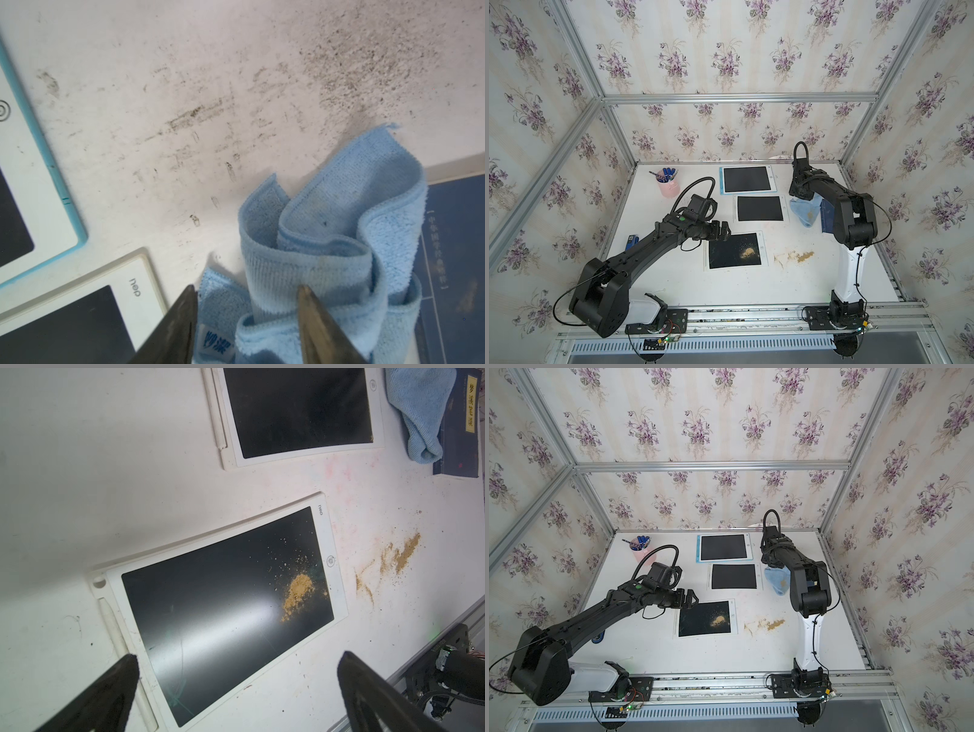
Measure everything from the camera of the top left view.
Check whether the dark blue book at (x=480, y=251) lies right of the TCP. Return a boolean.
True
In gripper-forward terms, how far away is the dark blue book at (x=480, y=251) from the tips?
3.9 cm
